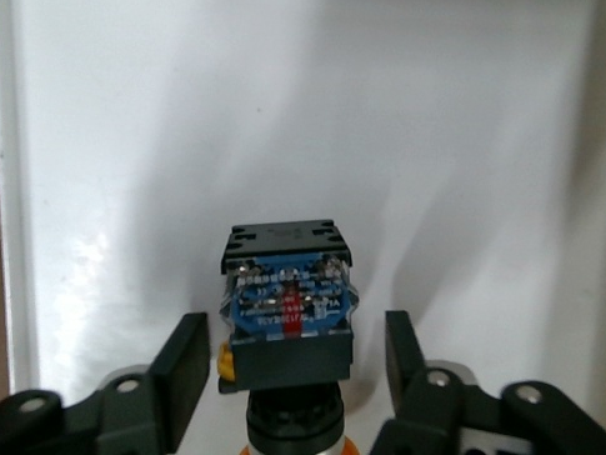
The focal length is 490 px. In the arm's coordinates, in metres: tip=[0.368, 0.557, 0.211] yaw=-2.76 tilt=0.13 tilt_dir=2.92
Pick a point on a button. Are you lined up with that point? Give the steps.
Button: at (295, 348)
Spot straight below the gripper: (295, 333)
Gap right in the image ≈ -0.002 m
Gap up in the image ≈ 0.019 m (measured parallel to the ground, though from here the point appears below the landing spot)
Image right, in the arm's axes = (cos(yaw), sin(yaw)) = (cos(-2.76), sin(-2.76)) = (-0.928, -0.372)
Image up, in the arm's axes = (-sin(yaw), cos(yaw)) = (0.372, -0.928)
Move = gap right × image right + gap up × image up = -0.002 × (-0.928, -0.372) + 0.019 × (0.372, -0.928) = (0.009, -0.017) m
Goal = tip + move = (0.368, 0.557) + (0.009, -0.017) = (0.377, 0.540) m
Length of the move = √(0.009² + (-0.017)²) = 0.019 m
Lined up (within 0.02 m)? 0.019 < 0.02, so yes
